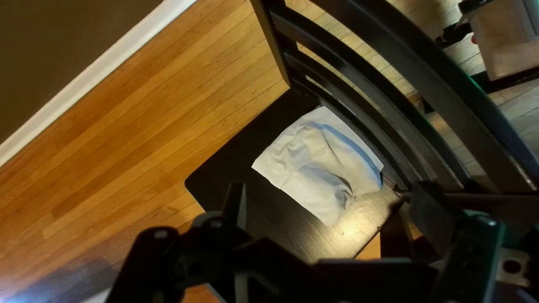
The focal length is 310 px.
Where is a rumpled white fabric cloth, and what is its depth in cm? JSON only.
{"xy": [311, 164], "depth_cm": 74.5}
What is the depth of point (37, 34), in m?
1.18
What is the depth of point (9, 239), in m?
1.89
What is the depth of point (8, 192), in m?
1.88
